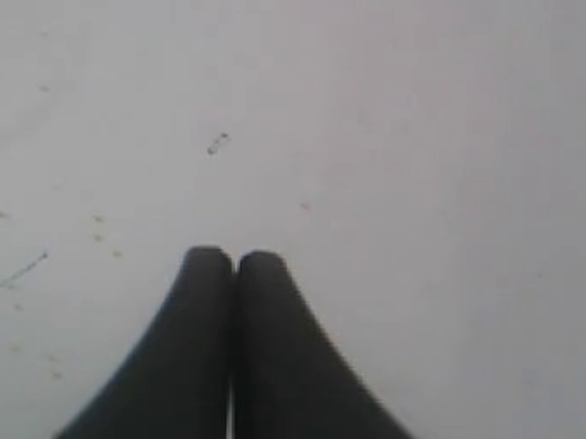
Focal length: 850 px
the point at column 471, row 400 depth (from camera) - 25 cm.
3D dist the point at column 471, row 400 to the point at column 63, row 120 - 14 cm.
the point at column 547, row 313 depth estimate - 26 cm.
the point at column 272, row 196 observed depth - 25 cm.
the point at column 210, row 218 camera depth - 25 cm.
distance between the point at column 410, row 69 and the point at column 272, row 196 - 6 cm.
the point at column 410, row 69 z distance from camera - 26 cm.
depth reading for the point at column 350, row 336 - 25 cm.
